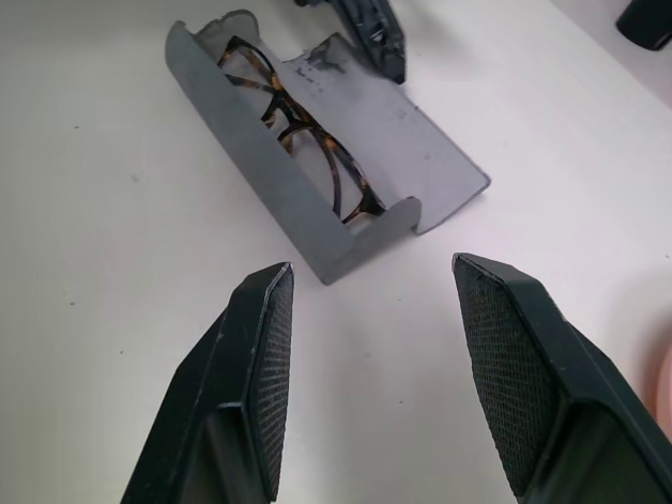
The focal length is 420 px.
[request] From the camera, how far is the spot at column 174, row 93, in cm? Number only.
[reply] 24.4
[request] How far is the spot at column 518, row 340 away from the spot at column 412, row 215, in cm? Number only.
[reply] 14.7
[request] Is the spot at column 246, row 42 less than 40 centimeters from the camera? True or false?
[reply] true
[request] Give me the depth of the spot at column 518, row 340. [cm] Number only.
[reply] 6.8
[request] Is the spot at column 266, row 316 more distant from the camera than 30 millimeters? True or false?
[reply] true
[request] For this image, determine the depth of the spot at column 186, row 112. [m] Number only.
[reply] 0.239
